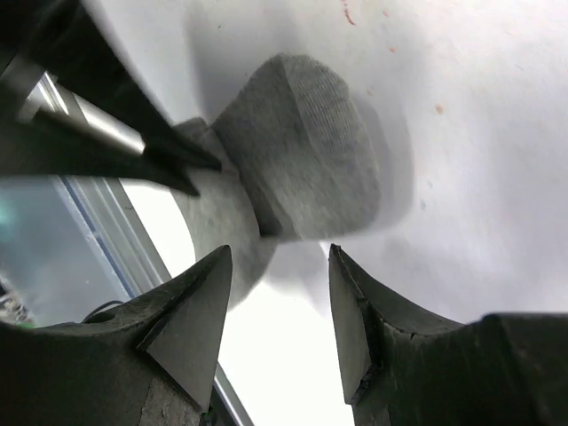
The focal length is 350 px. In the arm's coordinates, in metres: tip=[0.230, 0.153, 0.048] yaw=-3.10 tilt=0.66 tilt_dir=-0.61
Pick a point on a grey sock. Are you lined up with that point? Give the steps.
Grey sock: at (293, 135)
Where the gripper would land if lowered straight down: (310, 226)
Offset right in the image ≈ -0.007 m
Offset up in the image ≈ 0.045 m
Image right, in the arm's axes = (cos(yaw), sin(yaw)) = (cos(-3.10), sin(-3.10)) = (-0.999, -0.042)
Image up, in the arm's axes = (-sin(yaw), cos(yaw)) = (0.042, -0.999)
Move = offset right · image right + offset up · image up = -0.007 · (-0.999, -0.042) + 0.045 · (0.042, -0.999) = (0.009, -0.045) m
Target = tip + move = (0.230, 0.153) + (0.009, -0.045) = (0.239, 0.108) m
Distance to move = √(0.009² + (-0.045)²) = 0.046 m
Lined up (within 0.02 m)? 0.046 ≥ 0.02, so no
